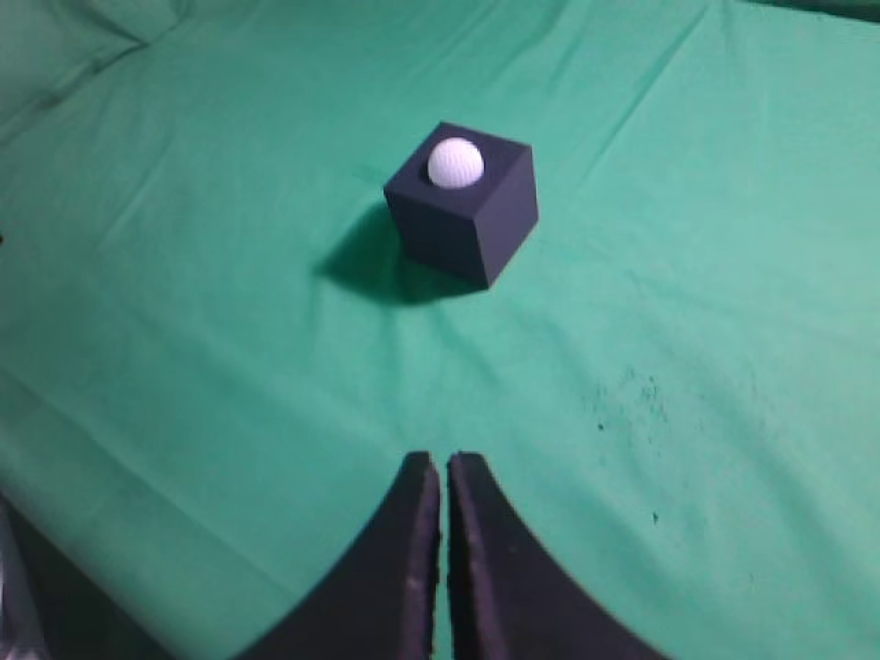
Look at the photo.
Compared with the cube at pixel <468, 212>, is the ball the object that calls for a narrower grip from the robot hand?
yes

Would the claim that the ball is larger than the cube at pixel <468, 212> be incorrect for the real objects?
yes

